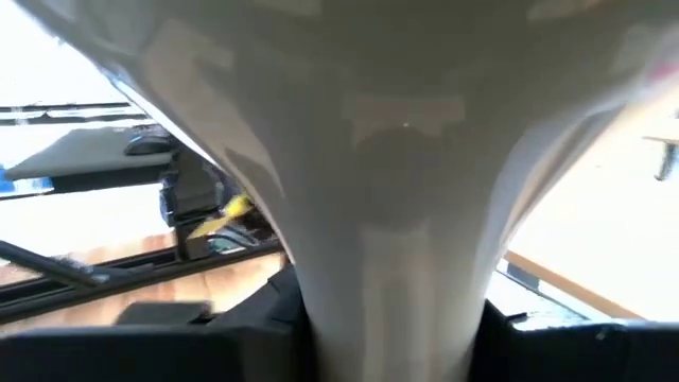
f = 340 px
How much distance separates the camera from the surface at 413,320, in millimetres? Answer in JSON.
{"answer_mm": 63}
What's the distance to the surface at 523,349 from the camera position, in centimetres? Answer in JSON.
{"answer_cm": 6}
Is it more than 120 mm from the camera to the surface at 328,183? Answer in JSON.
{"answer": false}
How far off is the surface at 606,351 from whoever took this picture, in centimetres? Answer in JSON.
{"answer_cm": 4}
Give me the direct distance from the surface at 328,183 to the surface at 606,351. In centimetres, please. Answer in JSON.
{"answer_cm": 4}
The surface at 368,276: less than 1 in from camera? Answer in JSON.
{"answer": false}
